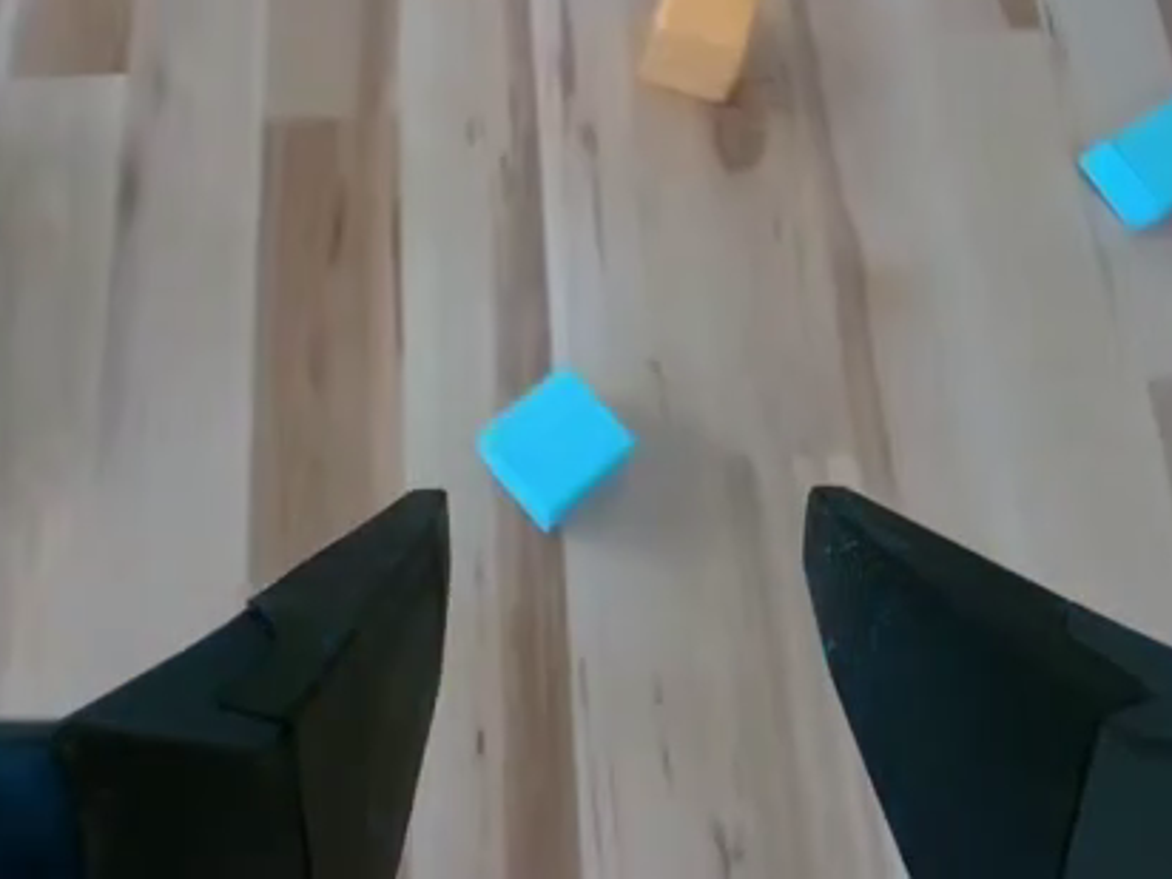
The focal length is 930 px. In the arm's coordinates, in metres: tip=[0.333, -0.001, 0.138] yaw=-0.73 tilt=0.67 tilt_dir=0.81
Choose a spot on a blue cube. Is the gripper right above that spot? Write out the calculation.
Blue cube: pixel (558, 442)
Going straight down, the gripper lands at: (579, 620)
Offset right in the image ≈ -0.007 m
Offset up in the image ≈ 0.044 m
Image right, in the arm's axes = (cos(yaw), sin(yaw)) = (cos(-0.73), sin(-0.73)) = (0.745, -0.667)
Image up, in the arm's axes = (-sin(yaw), cos(yaw)) = (0.667, 0.745)
Move = offset right × image right + offset up × image up = -0.007 × (0.745, -0.667) + 0.044 × (0.667, 0.745) = (0.024, 0.037) m
Target = tip + move = (0.333, -0.001) + (0.024, 0.037) = (0.357, 0.036) m
Distance to move = √(0.024² + 0.037²) = 0.044 m
Lined up (within 0.02 m)? 0.044 ≥ 0.02, so no
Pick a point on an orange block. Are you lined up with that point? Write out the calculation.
Orange block: pixel (698, 49)
Going straight down, the gripper lands at: (579, 620)
Offset right in the image ≈ 0.036 m
Offset up in the image ≈ 0.167 m
Image right, in the arm's axes = (cos(yaw), sin(yaw)) = (cos(-0.73), sin(-0.73)) = (0.745, -0.667)
Image up, in the arm's axes = (-sin(yaw), cos(yaw)) = (0.667, 0.745)
Move = offset right × image right + offset up × image up = 0.036 × (0.745, -0.667) + 0.167 × (0.667, 0.745) = (0.138, 0.100) m
Target = tip + move = (0.333, -0.001) + (0.138, 0.100) = (0.471, 0.099) m
Distance to move = √(0.138² + 0.100²) = 0.170 m
Lined up (within 0.02 m)? 0.170 ≥ 0.02, so no
